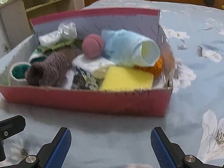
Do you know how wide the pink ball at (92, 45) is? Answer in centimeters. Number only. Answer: 3.7
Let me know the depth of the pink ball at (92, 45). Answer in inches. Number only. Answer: 9.3
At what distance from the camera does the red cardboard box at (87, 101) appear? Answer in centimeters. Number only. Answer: 17.7
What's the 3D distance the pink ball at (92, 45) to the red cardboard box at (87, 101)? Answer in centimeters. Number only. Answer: 10.6
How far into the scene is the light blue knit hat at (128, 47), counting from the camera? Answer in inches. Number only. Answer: 8.0
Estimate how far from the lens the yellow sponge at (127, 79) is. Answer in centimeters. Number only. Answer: 19.9
